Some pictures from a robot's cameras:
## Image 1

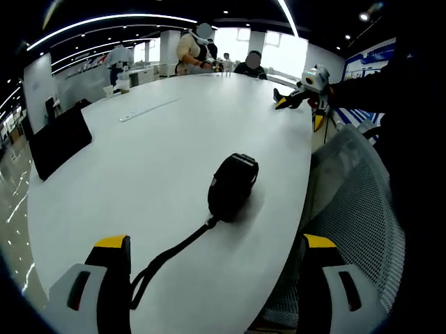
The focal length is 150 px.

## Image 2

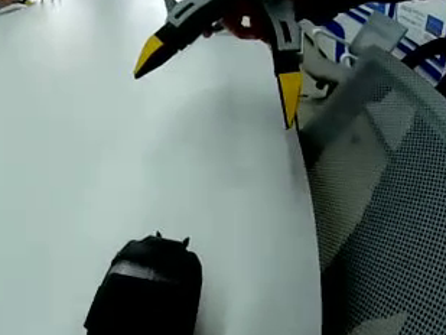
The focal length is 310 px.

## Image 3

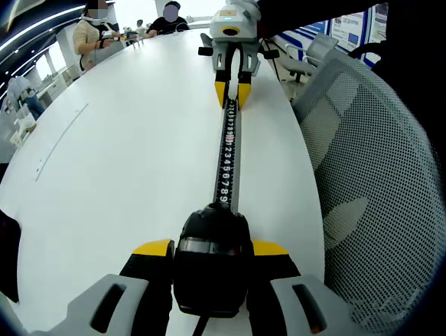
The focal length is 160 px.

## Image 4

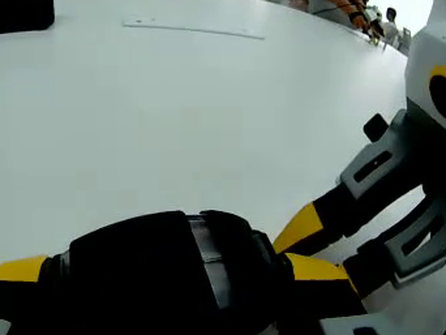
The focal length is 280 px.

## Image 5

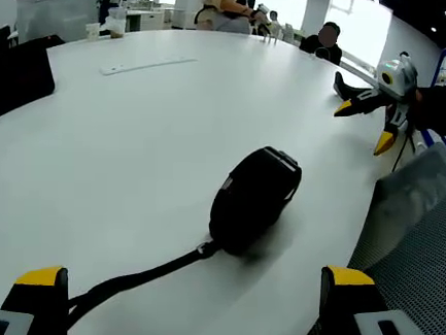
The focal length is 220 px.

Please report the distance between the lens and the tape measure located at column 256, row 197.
Roughly 15.4 cm

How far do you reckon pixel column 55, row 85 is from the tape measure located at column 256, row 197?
Roughly 49.8 cm

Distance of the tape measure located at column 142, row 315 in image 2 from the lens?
Roughly 10.5 cm

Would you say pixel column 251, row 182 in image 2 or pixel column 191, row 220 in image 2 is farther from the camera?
Pixel column 251, row 182 in image 2

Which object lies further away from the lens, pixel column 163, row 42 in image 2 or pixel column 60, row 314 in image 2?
Pixel column 163, row 42 in image 2

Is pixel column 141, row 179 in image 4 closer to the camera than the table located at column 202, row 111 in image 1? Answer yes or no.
Yes

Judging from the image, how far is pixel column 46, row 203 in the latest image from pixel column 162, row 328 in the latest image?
Roughly 17.2 cm

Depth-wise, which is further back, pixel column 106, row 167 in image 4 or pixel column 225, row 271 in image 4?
Pixel column 106, row 167 in image 4

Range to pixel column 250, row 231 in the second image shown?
Roughly 25.8 cm

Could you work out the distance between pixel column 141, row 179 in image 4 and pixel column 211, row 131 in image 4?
Roughly 9.0 cm

